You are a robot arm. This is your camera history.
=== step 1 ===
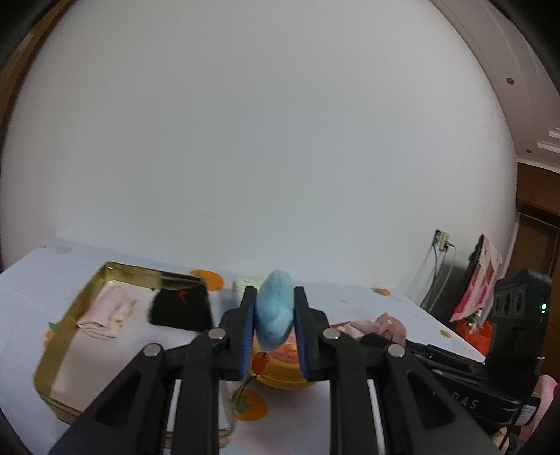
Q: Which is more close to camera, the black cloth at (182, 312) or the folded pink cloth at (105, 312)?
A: Should be the folded pink cloth.
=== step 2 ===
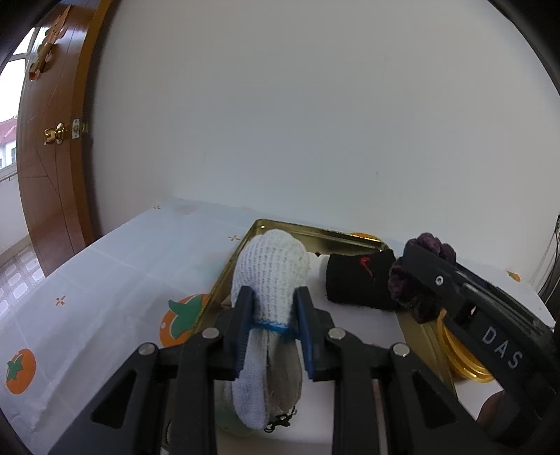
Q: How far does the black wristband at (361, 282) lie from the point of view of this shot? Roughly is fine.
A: It's roughly 23 cm from the lens.
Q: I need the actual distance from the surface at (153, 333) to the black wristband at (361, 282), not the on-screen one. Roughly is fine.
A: Looks like 23 cm.
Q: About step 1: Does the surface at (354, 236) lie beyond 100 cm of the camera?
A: No.
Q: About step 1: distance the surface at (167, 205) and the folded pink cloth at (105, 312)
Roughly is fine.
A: ~29 cm
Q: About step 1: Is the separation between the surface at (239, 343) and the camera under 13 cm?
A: Yes.
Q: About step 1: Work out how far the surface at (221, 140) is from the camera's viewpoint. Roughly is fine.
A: Around 43 cm.
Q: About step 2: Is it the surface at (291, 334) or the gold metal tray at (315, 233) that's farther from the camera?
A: I'd go with the gold metal tray at (315, 233).
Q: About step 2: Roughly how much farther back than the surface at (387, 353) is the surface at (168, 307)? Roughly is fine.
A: I'd say 13 cm.
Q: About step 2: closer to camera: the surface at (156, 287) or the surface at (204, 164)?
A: The surface at (156, 287), I think.
